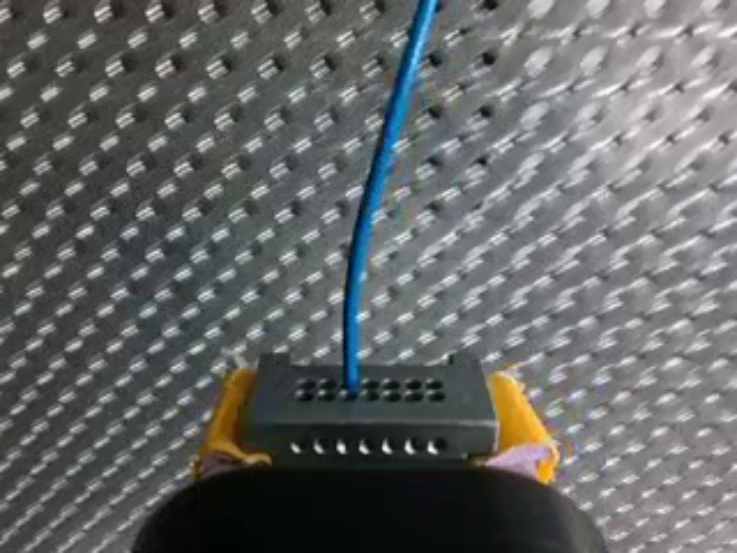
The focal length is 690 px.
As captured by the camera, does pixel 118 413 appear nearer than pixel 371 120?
No

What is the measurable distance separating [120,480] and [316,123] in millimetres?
225

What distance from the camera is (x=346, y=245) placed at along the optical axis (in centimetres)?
29.9

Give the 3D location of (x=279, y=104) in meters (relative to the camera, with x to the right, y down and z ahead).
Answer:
(-0.035, -0.067, 0.274)

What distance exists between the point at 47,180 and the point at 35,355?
9.3cm

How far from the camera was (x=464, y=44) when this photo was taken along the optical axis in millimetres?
260

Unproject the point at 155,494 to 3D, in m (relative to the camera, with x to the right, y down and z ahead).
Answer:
(-0.116, 0.118, 0.373)

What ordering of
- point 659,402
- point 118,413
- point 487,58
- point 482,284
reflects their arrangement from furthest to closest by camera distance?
point 118,413
point 659,402
point 482,284
point 487,58

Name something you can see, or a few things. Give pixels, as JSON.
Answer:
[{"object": "blue cable", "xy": [376, 197]}, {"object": "black connector", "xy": [369, 418]}]

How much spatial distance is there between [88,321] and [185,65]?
13.2 centimetres

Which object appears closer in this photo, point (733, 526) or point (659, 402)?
point (659, 402)

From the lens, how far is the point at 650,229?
0.944 feet

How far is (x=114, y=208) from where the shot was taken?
0.978 ft

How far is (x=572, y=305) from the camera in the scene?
1.004 ft

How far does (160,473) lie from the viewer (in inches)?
14.43

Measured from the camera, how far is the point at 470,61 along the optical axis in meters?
0.262

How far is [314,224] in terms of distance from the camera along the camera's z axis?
0.296m

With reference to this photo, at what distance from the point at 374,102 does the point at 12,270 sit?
0.182 meters
